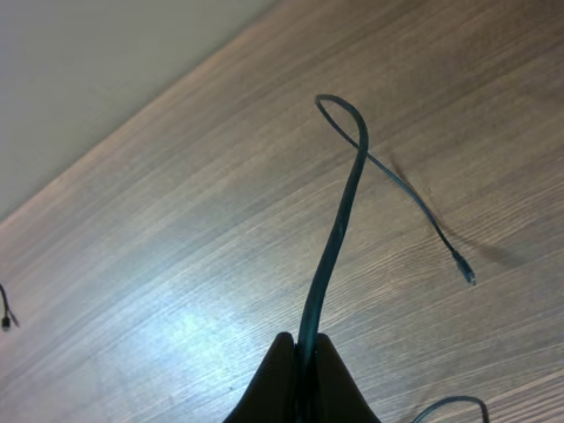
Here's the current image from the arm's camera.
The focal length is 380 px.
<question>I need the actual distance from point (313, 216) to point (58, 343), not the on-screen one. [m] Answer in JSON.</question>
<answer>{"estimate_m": 0.415}</answer>
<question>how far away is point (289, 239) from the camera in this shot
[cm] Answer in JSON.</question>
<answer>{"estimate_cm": 43.5}</answer>
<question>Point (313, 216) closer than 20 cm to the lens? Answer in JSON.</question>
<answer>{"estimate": false}</answer>
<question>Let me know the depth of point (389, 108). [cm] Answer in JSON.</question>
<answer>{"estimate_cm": 41.0}</answer>
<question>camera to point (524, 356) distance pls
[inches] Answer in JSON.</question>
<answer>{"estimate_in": 12.8}</answer>
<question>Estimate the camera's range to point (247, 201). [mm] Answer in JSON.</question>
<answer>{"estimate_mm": 465}</answer>
